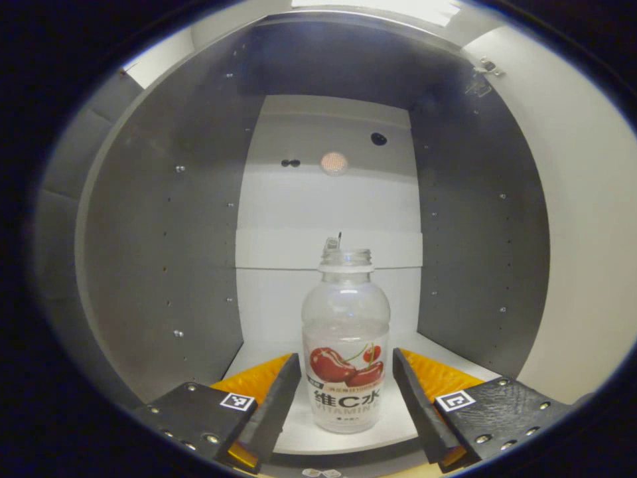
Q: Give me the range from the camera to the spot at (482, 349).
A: 19.8 centimeters.
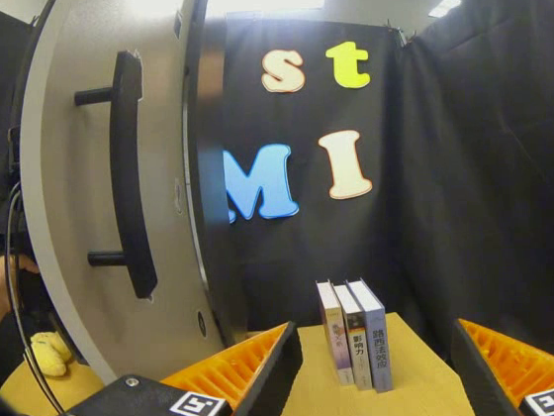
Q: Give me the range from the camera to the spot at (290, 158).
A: 107.8 centimeters.
